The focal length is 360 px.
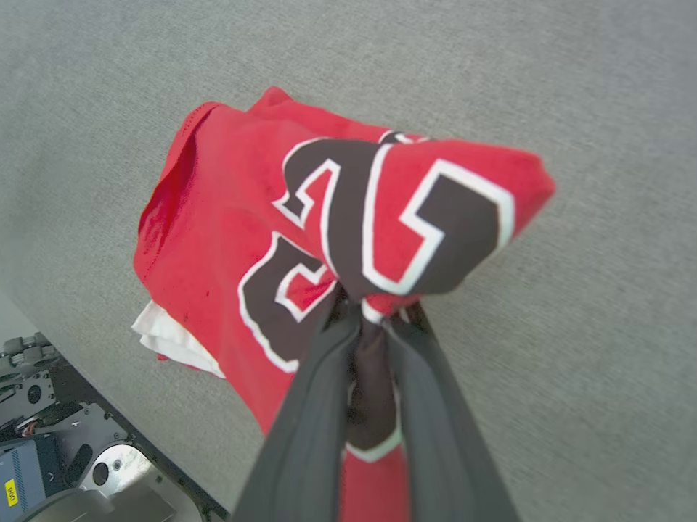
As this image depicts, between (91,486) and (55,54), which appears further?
(91,486)

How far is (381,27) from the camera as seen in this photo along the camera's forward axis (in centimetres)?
24.1

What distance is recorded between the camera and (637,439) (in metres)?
0.165

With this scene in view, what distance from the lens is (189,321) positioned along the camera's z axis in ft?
0.648

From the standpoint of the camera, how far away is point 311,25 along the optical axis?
0.833ft

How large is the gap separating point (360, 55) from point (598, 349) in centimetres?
23.1

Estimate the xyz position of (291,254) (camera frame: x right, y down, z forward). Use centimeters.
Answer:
(-1.8, -0.2, 11.2)

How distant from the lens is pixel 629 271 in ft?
0.584

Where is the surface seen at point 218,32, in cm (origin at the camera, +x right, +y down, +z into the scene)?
(-9.9, -17.5, 27.1)

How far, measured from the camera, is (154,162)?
0.259 m

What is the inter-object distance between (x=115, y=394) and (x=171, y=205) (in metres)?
0.141

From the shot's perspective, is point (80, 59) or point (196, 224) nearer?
point (196, 224)

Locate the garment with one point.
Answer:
(232, 218)

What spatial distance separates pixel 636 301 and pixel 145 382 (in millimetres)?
299

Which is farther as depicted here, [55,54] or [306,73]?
[55,54]

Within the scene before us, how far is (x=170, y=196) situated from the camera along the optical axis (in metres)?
0.214

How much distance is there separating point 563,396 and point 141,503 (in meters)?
0.476

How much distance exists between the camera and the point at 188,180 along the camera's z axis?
0.692 ft
